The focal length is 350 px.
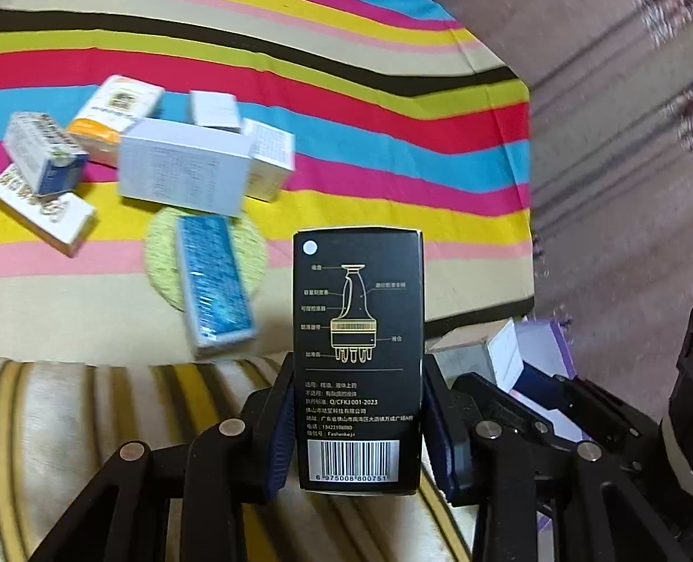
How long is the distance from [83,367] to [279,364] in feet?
0.328

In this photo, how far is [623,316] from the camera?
77.3cm

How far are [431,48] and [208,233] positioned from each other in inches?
21.48

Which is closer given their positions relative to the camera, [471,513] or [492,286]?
[471,513]

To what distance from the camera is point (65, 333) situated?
0.457 ft

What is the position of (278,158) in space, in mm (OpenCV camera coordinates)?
(-47, -83, 222)

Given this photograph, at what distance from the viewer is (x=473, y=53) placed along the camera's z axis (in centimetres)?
47.8

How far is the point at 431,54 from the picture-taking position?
49.1cm

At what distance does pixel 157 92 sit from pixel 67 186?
102mm

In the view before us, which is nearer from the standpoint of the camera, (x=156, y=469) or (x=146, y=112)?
(x=156, y=469)

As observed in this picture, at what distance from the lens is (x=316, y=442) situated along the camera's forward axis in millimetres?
96

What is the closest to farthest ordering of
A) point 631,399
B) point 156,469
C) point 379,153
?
point 156,469
point 379,153
point 631,399

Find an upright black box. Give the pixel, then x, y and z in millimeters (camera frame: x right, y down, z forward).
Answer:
(358, 361), at (3, 22, 95)

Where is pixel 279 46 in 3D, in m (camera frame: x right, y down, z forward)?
(-0.089, -0.299, 0.365)

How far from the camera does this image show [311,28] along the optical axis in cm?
41.2

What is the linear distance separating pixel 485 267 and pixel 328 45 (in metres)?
0.384

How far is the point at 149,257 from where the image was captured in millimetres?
172

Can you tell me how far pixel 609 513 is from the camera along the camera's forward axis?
0.048m
